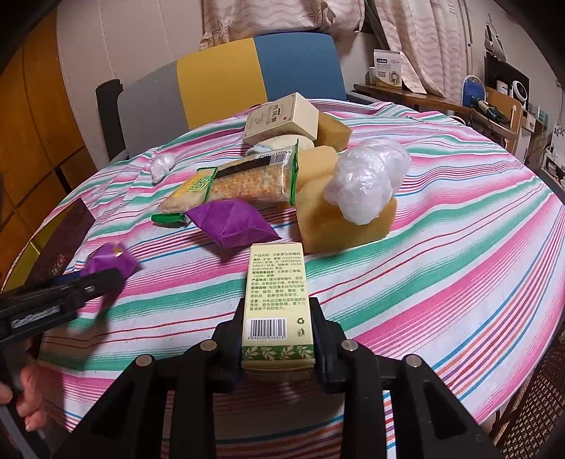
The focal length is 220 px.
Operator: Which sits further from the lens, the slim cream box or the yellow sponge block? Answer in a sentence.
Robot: When the yellow sponge block and the slim cream box are compared by camera distance, the farther is the yellow sponge block.
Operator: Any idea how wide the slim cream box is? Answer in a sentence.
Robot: To fit around the slim cream box, the fingers should spread 1.2 in.
